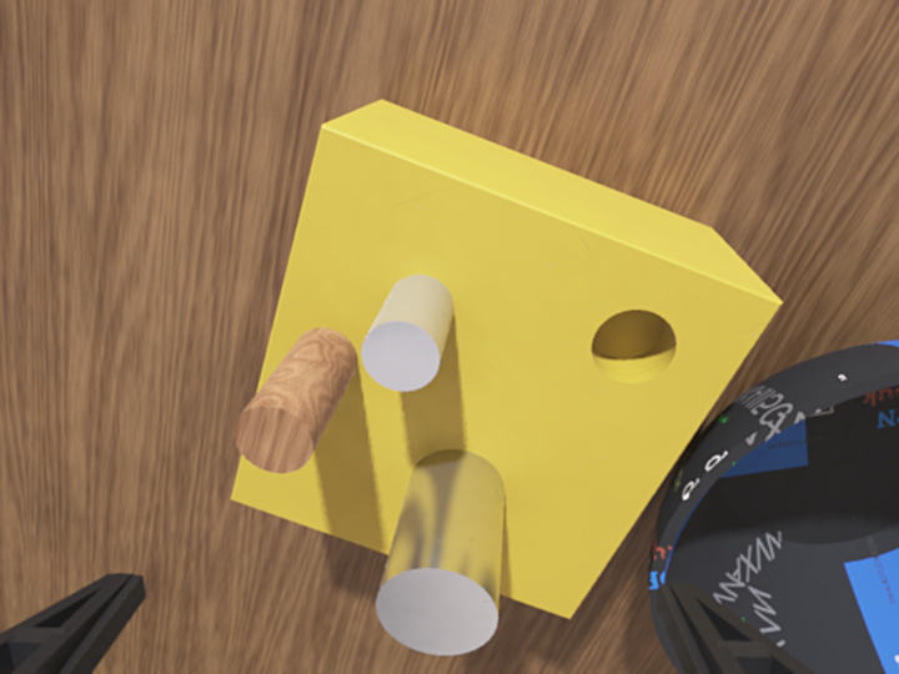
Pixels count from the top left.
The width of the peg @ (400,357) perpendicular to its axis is 17 mm.
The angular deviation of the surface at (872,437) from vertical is 90 degrees.
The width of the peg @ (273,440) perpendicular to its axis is 18 mm.
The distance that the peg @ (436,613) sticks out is 45 mm.
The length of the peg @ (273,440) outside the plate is 40 mm.
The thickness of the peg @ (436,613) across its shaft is 29 mm.
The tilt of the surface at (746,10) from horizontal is 0 degrees.
